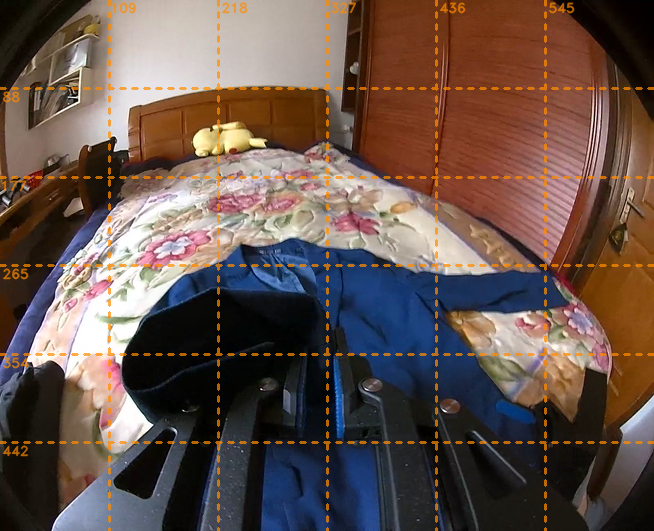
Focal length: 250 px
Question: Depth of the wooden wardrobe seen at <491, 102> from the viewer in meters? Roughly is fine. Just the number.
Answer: 0.58

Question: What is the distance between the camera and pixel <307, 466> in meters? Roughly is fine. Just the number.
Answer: 0.21

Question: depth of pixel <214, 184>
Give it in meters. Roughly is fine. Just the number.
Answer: 1.03

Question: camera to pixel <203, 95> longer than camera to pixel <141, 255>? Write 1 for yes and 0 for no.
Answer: 1

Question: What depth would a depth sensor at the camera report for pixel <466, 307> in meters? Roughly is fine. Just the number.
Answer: 0.43

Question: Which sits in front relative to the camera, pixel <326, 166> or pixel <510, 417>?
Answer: pixel <510, 417>

